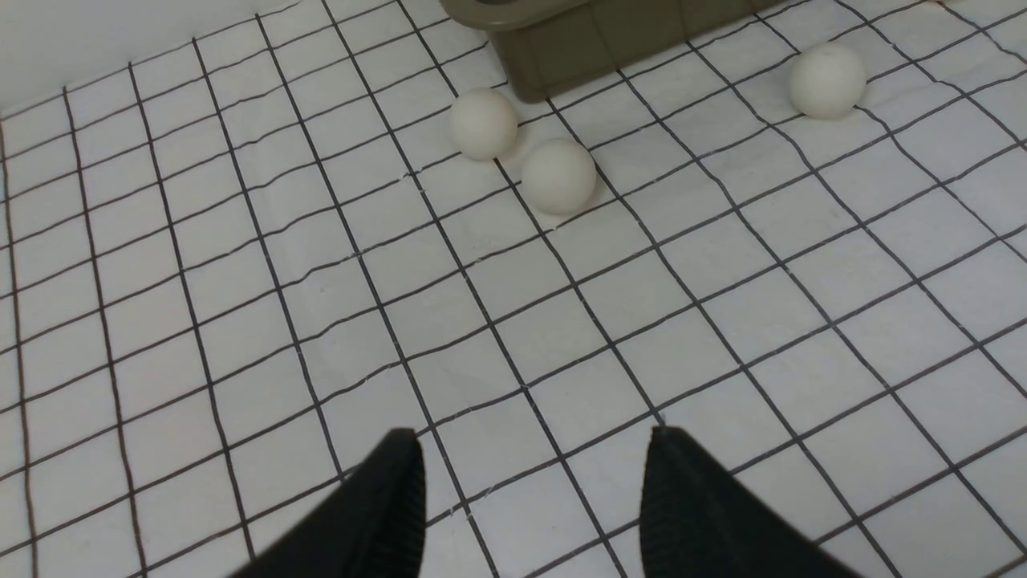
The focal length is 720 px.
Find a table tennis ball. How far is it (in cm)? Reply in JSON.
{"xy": [829, 71], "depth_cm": 39.7}
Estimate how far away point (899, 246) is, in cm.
36.5
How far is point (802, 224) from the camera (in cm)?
37.9
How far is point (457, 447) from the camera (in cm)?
34.1
